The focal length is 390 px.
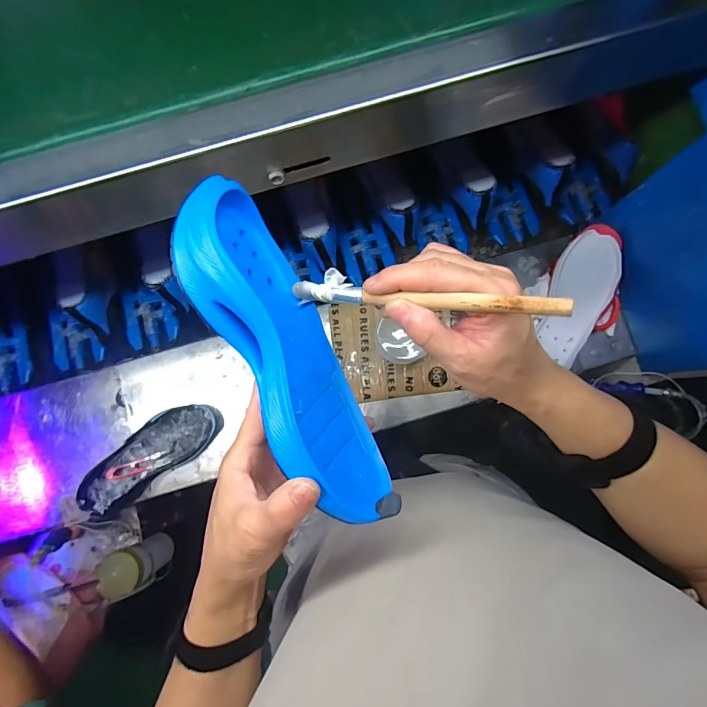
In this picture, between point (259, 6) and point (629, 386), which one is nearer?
point (259, 6)

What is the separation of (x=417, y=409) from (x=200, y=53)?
21.44 inches

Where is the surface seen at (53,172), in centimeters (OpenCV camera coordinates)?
(-24.8, -15.0, 32.2)

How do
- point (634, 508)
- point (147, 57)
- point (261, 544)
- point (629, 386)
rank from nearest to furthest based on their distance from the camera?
point (261, 544) → point (634, 508) → point (147, 57) → point (629, 386)

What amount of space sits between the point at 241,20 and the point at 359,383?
0.489 m

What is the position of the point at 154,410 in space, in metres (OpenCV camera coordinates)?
(-0.349, 0.099, 0.685)

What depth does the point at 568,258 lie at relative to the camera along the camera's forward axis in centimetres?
67.3

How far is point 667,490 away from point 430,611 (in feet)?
0.633

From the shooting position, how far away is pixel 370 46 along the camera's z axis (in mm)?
323

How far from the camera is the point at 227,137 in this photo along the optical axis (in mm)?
317

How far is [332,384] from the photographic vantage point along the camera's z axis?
0.315 meters

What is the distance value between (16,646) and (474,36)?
1.069m

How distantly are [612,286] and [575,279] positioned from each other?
0.064 m

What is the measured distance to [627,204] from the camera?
24.50 inches

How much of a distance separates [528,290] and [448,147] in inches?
12.24

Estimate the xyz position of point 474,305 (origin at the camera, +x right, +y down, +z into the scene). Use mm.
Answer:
(71, -28, 229)

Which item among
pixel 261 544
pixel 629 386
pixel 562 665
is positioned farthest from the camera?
pixel 629 386

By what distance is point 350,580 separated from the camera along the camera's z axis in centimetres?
30.1

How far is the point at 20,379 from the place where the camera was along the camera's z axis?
29.55 inches

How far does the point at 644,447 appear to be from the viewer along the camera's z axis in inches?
10.99

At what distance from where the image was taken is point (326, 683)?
23.7 centimetres

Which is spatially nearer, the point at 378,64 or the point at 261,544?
the point at 261,544
